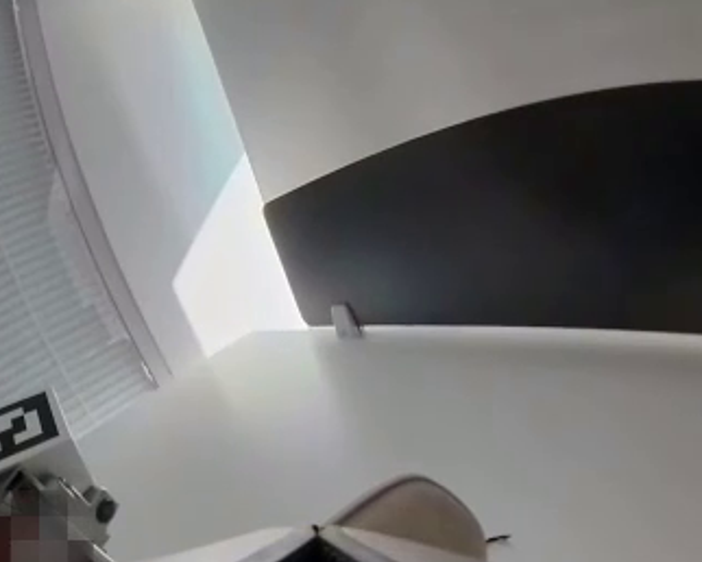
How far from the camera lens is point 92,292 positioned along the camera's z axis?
560 mm

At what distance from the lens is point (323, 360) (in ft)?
1.600

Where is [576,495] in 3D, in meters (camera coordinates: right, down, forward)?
(0.154, 0.131, 0.163)

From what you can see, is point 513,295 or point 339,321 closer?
point 513,295

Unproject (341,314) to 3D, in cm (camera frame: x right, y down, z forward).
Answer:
(-1.6, 5.5, 54.0)

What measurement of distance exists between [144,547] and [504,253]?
1.550ft

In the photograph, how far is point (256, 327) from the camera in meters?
0.824

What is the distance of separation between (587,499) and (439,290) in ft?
0.974

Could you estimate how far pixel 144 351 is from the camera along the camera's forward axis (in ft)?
2.008

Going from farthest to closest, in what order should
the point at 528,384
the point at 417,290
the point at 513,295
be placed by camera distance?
the point at 417,290 > the point at 513,295 > the point at 528,384

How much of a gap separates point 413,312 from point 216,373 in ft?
1.261

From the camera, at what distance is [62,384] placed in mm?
489

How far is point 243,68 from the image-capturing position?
709 mm

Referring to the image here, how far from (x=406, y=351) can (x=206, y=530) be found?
1.054 ft

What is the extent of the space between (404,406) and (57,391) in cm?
66.0

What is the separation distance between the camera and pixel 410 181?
15.64 inches

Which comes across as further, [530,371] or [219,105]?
[219,105]

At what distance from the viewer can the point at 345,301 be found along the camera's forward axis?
0.533 m

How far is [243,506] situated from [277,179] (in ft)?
2.263

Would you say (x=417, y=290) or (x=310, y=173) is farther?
(x=310, y=173)

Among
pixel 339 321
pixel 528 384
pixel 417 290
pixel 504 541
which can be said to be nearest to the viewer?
pixel 504 541

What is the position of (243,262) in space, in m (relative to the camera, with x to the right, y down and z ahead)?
(-0.272, -0.053, 0.819)

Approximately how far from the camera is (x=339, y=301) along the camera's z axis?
54.2 cm
